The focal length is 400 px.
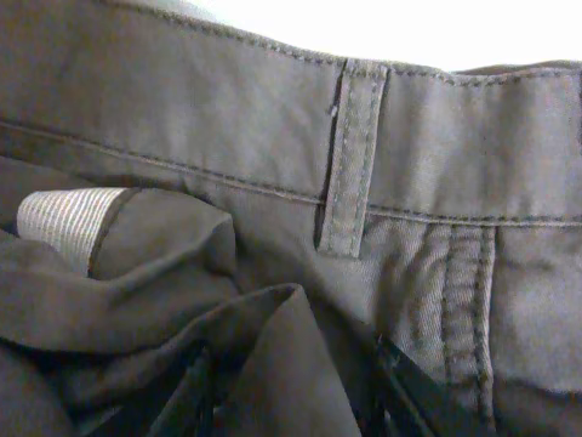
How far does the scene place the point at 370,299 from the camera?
102mm

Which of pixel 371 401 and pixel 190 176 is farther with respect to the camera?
pixel 190 176

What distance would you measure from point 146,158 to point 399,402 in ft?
0.304

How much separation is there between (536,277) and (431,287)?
26 mm

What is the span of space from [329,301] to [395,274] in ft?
0.062

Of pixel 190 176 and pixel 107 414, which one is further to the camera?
pixel 190 176

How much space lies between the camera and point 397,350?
0.274ft

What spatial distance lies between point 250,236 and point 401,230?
1.61 inches

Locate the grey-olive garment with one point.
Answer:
(488, 159)

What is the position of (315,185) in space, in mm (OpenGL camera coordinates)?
(7, 9, -110)

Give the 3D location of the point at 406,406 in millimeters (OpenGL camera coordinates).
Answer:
(19, -31, -65)

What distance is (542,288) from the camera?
95mm

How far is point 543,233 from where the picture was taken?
100mm

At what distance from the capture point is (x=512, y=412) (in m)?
0.091

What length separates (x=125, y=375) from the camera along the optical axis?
89 millimetres

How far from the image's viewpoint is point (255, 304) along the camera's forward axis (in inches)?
3.74

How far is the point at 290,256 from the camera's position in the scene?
106 millimetres
